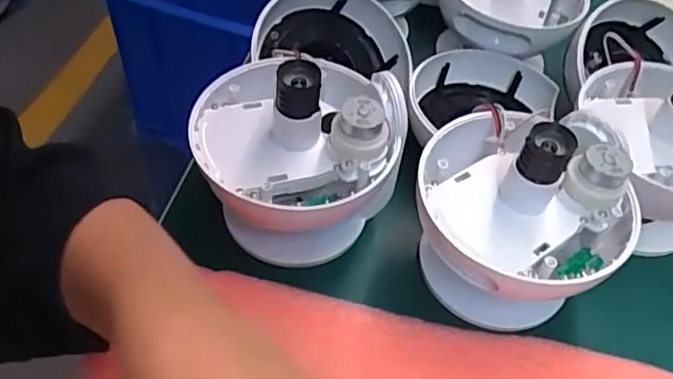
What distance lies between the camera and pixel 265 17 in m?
0.41

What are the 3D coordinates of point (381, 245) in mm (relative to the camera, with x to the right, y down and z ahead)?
(30, 37, 390)

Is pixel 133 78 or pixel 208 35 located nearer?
pixel 208 35

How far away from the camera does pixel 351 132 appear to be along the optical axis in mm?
314

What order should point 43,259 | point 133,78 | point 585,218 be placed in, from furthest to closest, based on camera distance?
1. point 133,78
2. point 585,218
3. point 43,259

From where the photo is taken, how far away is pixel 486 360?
0.33 metres

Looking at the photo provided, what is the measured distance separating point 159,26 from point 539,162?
0.71 meters

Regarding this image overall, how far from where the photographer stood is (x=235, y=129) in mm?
352

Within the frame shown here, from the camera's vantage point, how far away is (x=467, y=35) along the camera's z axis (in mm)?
458

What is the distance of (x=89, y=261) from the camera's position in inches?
8.15

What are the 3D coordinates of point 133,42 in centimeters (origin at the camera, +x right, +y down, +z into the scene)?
(-31.4, -22.7, 91.1)

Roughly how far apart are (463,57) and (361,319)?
22.7 centimetres

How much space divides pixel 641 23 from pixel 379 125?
0.29m

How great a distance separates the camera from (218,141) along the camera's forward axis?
1.145 feet

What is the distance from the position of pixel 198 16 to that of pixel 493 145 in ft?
1.91

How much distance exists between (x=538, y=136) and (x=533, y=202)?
0.04m

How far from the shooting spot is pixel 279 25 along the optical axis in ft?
1.42

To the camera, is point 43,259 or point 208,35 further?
point 208,35

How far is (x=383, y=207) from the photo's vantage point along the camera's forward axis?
384 mm

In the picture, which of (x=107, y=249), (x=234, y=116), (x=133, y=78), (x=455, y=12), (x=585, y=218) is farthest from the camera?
(x=133, y=78)

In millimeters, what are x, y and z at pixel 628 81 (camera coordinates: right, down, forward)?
(199, -74, 402)

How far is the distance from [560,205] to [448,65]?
162 mm

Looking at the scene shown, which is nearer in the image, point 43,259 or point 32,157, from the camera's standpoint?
point 43,259
